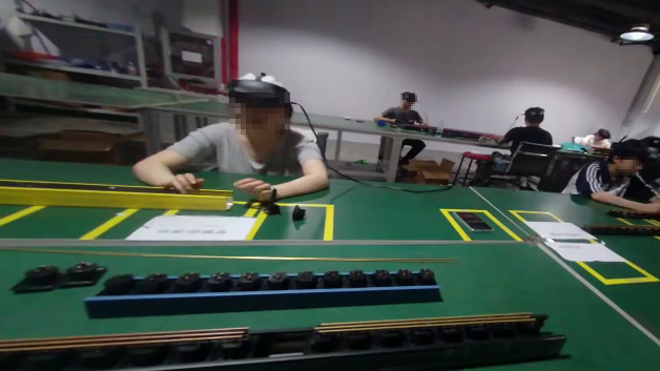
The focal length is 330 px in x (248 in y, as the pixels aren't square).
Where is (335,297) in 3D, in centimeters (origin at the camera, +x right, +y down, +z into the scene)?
(1.3, 26.5, 61.5)

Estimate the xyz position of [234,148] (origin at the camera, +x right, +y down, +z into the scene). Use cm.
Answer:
(-33.9, -19.2, 150.0)

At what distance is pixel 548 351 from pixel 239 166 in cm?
137.3

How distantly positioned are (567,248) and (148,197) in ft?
3.782

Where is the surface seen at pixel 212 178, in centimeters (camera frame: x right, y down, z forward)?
(-43.6, -3.9, 159.4)

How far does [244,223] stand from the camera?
3.275ft

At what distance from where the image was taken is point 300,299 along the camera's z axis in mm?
616

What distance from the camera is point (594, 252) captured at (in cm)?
78.1

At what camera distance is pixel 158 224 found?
98.8cm

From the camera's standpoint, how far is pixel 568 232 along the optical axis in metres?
0.925

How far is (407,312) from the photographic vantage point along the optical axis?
58.5 centimetres

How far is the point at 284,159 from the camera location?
151.2cm

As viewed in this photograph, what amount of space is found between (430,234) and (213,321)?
54.9cm

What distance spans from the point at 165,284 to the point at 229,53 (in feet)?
22.228

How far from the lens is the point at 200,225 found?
987 mm

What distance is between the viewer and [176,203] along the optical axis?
3.494ft

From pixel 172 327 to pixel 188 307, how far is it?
37 mm
